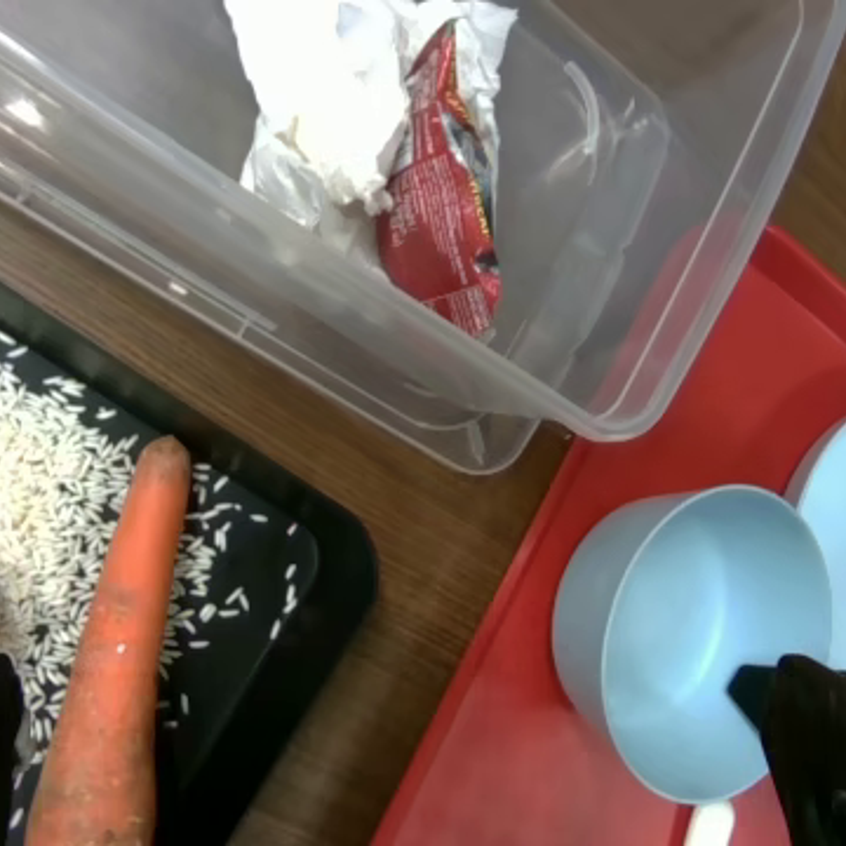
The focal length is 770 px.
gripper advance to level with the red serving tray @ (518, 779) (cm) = 14.4
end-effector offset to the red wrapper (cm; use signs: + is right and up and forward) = 1.3, 1.1, 17.9
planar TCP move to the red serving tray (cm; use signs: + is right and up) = 4.8, -19.4
